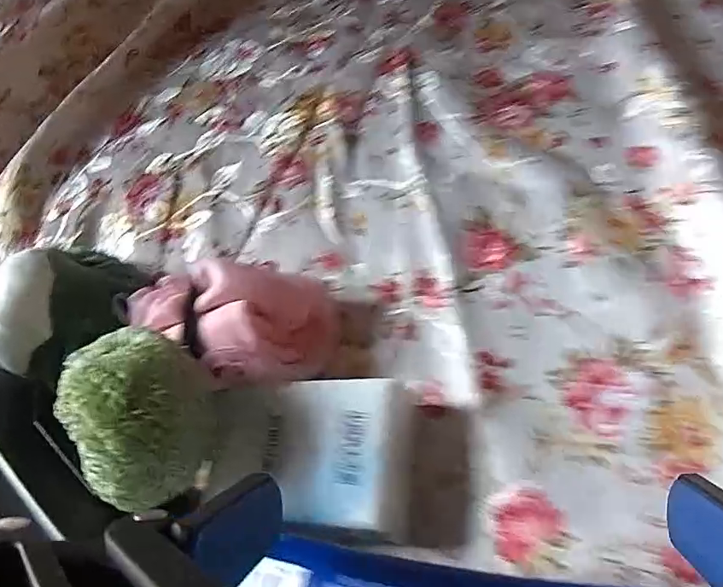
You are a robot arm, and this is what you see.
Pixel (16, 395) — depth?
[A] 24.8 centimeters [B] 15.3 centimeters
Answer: A
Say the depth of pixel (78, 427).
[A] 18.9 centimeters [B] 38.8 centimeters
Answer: A
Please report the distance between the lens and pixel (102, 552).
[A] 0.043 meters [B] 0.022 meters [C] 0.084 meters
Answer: C
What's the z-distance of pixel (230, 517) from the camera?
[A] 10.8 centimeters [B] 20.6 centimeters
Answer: A
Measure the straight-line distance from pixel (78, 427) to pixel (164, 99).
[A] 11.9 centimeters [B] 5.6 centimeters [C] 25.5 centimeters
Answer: C
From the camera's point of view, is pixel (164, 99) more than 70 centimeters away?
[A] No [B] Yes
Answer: A
